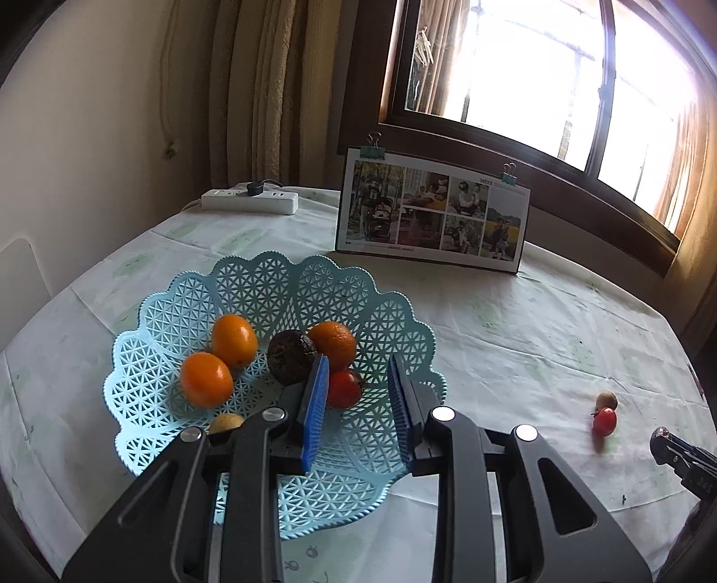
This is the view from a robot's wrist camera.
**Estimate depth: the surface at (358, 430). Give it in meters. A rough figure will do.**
0.16 meters from the camera.

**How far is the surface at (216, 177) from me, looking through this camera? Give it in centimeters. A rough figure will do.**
Roughly 72 centimeters from the viewpoint.

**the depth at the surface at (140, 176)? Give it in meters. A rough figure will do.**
0.52 meters or so.

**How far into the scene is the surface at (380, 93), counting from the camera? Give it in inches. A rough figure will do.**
Looks like 25 inches.

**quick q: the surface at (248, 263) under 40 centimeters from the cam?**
Yes.

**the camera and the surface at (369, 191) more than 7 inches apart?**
Yes.

